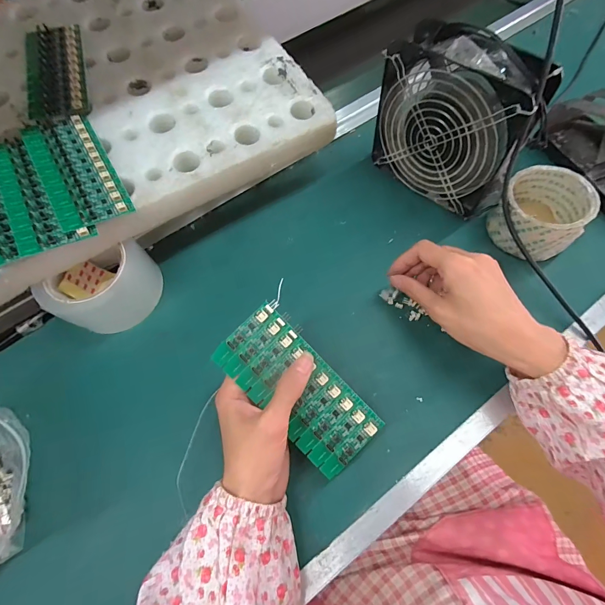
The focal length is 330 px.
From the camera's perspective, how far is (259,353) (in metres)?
0.262

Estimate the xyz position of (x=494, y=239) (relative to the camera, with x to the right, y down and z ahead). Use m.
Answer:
(0.218, -0.072, 0.371)

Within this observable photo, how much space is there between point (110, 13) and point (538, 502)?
797 millimetres

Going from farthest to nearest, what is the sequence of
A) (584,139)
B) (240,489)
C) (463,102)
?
(584,139)
(463,102)
(240,489)

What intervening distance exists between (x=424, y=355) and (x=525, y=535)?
0.240 meters

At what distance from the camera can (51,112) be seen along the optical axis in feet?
1.130

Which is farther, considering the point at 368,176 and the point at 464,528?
the point at 368,176

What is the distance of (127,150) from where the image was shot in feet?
1.105

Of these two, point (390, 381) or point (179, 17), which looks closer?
point (390, 381)

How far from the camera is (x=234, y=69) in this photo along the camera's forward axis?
379mm

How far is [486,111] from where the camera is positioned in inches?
11.50

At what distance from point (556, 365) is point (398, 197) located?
25.8cm

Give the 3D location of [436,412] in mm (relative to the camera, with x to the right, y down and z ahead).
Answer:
(123, 100, 300)

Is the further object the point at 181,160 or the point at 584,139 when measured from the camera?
the point at 584,139

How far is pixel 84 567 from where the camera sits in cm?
30.6

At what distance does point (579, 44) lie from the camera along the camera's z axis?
531mm

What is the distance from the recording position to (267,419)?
0.756 ft

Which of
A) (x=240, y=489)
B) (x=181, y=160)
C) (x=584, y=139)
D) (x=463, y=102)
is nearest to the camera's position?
(x=240, y=489)

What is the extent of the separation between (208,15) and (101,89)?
16.7 centimetres

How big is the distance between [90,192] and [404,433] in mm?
366

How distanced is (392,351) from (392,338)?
0.52 inches

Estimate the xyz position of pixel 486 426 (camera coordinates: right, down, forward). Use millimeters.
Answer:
(164, 111, 291)

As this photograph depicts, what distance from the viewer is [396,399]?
31.1cm
